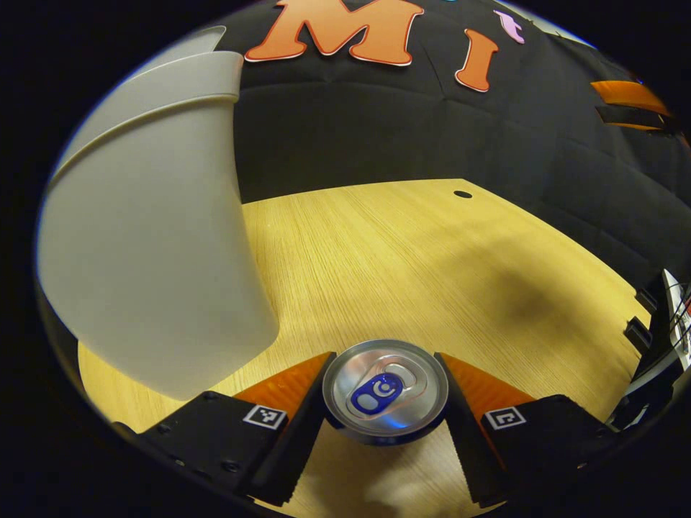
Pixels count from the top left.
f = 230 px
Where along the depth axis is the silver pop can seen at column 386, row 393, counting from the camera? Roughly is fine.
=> That's 0.10 metres.
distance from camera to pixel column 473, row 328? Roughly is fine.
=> Roughly 0.25 metres.
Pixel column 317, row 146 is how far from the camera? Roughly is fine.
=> Looks like 0.51 metres.
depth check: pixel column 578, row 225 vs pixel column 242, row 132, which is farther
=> Pixel column 578, row 225 is the farther one.
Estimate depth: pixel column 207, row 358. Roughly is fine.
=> Looks like 0.19 metres.
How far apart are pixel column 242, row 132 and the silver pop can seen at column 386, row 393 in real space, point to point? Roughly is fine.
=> Best guess: 0.56 metres.
